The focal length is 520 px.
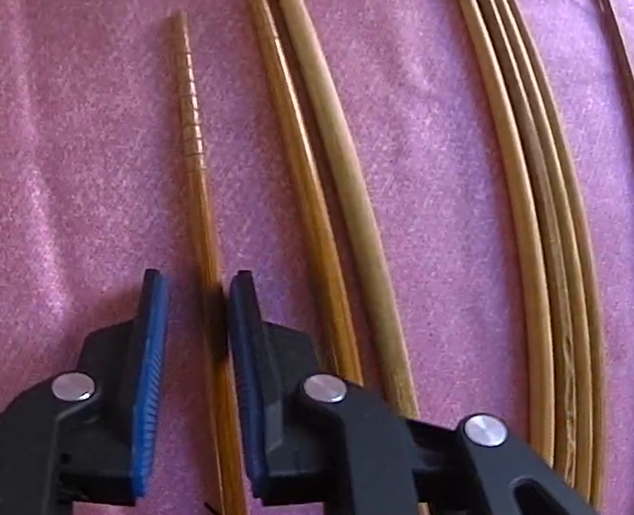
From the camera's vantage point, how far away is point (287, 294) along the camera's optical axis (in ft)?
0.45

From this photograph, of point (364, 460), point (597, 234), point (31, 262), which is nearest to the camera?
point (364, 460)

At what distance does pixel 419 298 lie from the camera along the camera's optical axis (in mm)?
145

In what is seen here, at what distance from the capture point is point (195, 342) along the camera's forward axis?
131mm

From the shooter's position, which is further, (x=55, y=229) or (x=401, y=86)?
(x=401, y=86)

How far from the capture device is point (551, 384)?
0.15 meters

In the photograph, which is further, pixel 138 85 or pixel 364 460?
pixel 138 85

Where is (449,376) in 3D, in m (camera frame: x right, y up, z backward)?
(0.040, -0.035, -0.149)

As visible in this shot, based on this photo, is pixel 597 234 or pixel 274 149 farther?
pixel 597 234

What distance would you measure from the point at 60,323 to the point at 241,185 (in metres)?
0.06

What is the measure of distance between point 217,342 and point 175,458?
0.04 m

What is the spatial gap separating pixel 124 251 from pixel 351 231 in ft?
0.19

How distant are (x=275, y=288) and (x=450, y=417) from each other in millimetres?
68

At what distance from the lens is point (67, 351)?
0.402 ft

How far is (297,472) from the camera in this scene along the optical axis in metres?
0.07

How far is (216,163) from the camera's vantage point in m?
0.13

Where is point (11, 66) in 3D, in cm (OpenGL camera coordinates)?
(-8.0, 4.9, -11.4)

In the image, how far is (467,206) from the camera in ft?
0.48

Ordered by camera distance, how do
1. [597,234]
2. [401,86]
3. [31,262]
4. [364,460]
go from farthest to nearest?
[597,234] → [401,86] → [31,262] → [364,460]

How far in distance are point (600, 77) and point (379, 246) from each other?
106mm

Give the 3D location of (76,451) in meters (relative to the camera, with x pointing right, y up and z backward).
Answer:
(-0.033, -0.030, -0.067)

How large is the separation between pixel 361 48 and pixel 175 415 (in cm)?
11.1

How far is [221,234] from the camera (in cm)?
13.1
